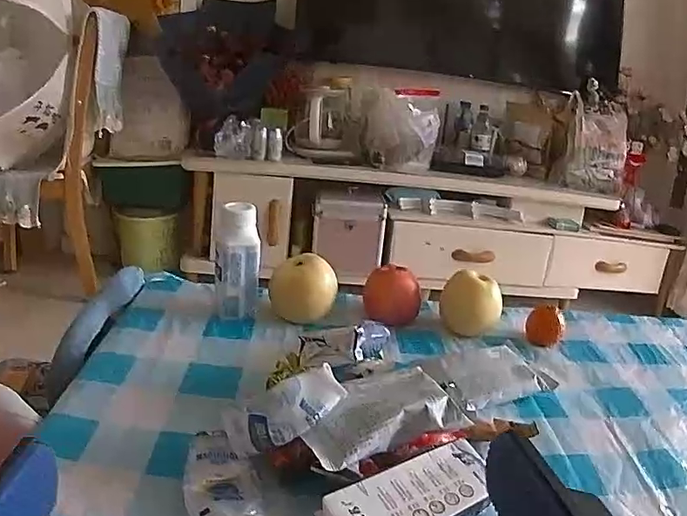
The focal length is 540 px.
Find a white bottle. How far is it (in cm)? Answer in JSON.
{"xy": [235, 259], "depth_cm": 60.2}
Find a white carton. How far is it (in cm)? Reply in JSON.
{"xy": [403, 506], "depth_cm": 32.4}
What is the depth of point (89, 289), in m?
1.632
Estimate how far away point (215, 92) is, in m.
1.529
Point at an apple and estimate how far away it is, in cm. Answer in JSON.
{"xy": [390, 295], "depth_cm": 62.3}
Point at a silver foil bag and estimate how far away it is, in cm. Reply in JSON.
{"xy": [376, 418], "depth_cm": 37.3}
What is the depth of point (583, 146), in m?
1.492
